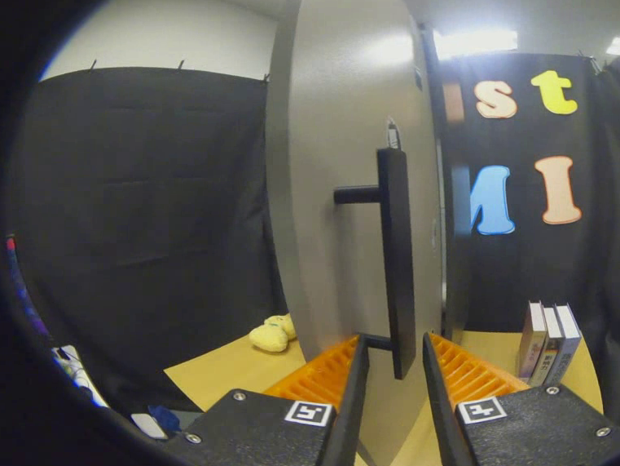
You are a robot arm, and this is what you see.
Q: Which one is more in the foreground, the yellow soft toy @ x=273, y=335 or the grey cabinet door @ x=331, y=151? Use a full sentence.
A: Comparing the yellow soft toy @ x=273, y=335 with the grey cabinet door @ x=331, y=151, the nearer to the camera is the grey cabinet door.
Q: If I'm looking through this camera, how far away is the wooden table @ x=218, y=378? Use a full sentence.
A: The estimated depth of the wooden table @ x=218, y=378 from the camera is 68.8 cm.
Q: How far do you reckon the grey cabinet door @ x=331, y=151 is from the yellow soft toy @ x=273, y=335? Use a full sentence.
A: The 3D distance between the grey cabinet door @ x=331, y=151 and the yellow soft toy @ x=273, y=335 comes to 80.2 cm.
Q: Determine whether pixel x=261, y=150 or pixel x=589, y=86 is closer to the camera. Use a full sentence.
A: Between pixel x=261, y=150 and pixel x=589, y=86, the one more in the foreground is pixel x=589, y=86.
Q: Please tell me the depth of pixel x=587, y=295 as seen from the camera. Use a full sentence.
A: The estimated depth of pixel x=587, y=295 from the camera is 60.3 cm.
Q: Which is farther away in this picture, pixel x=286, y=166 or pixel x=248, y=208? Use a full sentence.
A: Given pixel x=286, y=166 and pixel x=248, y=208, the farther one from the lens is pixel x=248, y=208.
